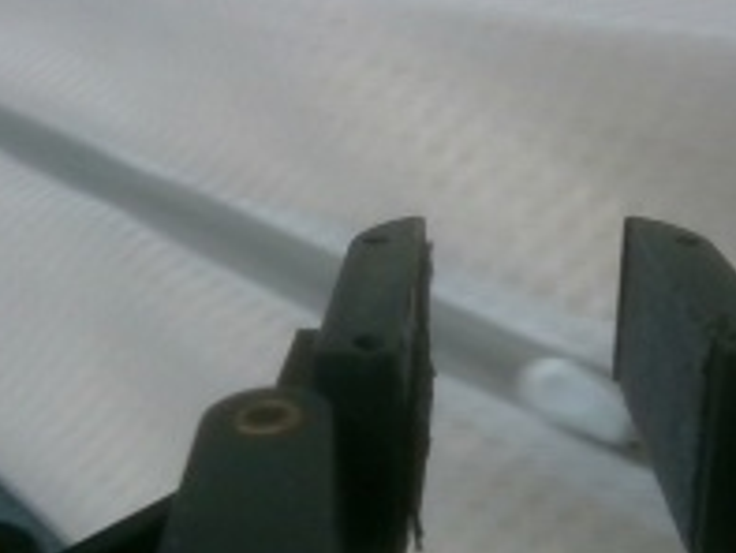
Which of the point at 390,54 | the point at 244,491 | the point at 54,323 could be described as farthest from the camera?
the point at 54,323

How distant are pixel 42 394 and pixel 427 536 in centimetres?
12.8

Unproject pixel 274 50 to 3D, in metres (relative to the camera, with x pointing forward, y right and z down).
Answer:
(0.228, -0.026, -0.064)

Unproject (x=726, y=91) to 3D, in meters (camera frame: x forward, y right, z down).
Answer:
(0.159, 0.074, -0.038)

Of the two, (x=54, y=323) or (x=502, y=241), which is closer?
(x=502, y=241)

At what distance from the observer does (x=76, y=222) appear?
0.834 ft

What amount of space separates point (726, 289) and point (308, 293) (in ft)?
0.44

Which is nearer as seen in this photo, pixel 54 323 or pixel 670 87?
pixel 670 87

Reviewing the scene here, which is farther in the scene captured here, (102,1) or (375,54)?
(102,1)

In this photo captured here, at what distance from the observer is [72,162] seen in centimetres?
26.2

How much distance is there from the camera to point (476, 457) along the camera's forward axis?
0.565ft

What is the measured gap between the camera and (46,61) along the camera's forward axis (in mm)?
284

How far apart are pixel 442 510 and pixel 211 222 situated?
10.1 cm

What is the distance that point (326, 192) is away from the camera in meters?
0.21

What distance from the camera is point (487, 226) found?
0.18 metres

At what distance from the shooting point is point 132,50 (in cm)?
26.2

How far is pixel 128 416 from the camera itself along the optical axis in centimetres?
22.6

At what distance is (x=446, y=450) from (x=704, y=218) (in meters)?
0.07

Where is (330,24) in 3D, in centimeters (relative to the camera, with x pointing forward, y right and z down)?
(21.9, -1.0, -6.8)

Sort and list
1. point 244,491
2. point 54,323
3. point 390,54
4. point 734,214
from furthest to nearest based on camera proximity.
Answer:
1. point 54,323
2. point 390,54
3. point 734,214
4. point 244,491

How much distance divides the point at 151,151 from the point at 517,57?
0.12 m

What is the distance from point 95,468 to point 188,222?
0.229 ft

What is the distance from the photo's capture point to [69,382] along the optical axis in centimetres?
24.0
